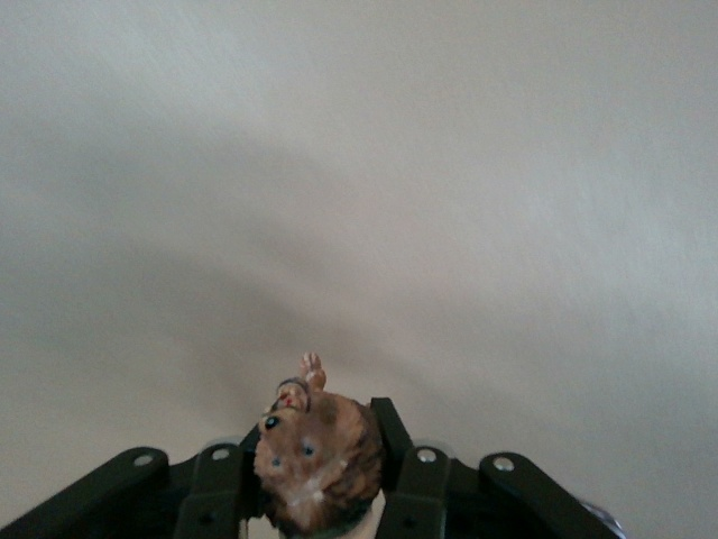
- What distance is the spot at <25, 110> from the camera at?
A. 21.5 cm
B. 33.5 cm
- A
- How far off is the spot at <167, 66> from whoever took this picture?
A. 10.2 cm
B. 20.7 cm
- B
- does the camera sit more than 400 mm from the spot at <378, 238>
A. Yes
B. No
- B
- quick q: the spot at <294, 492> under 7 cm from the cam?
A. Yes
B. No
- B
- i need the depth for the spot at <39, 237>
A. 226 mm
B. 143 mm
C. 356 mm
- A
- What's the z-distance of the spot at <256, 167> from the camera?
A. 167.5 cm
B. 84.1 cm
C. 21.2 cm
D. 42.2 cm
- C
